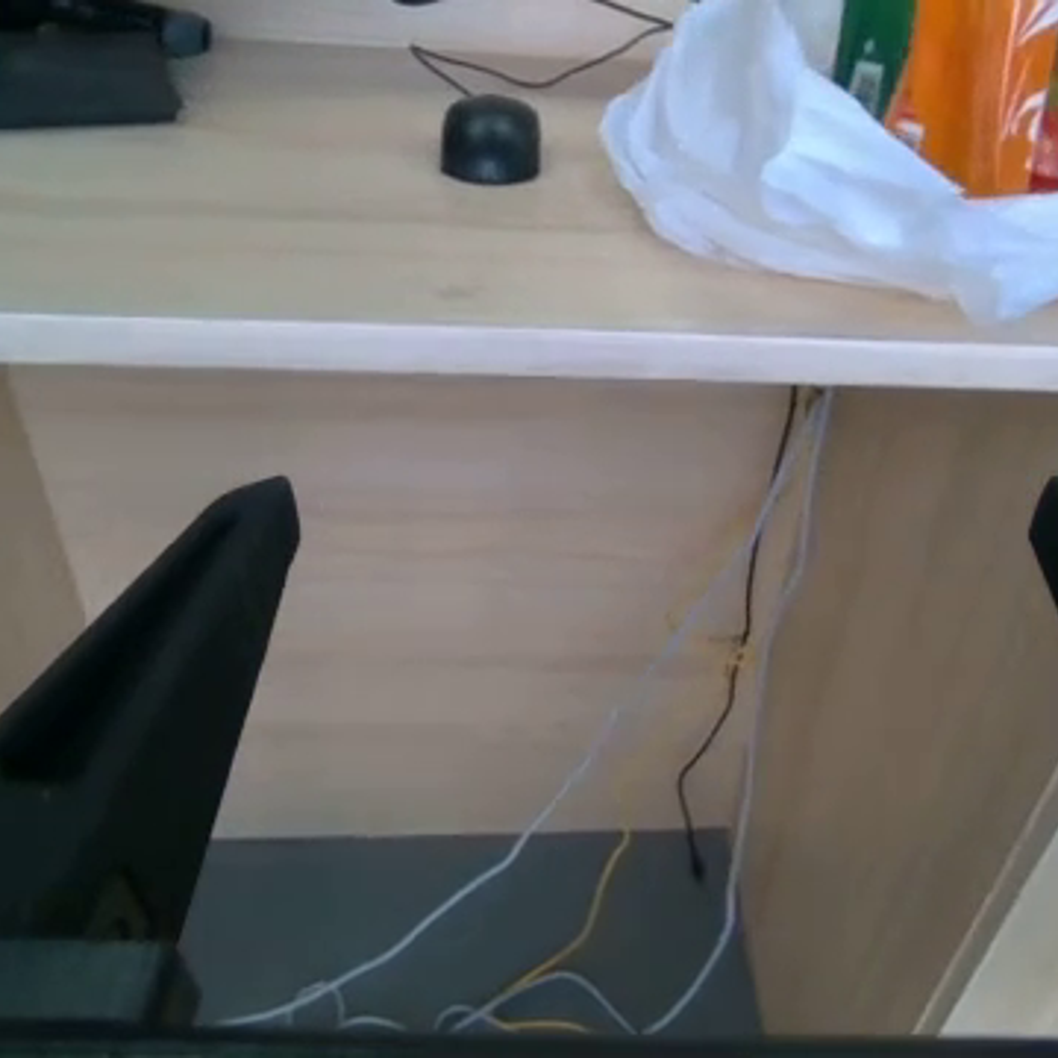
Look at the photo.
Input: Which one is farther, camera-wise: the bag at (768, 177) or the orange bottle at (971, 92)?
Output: the orange bottle
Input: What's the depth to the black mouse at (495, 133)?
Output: around 47.1 centimetres
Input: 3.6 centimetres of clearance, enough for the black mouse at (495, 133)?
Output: nope
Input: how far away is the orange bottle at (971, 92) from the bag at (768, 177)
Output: around 12.1 centimetres
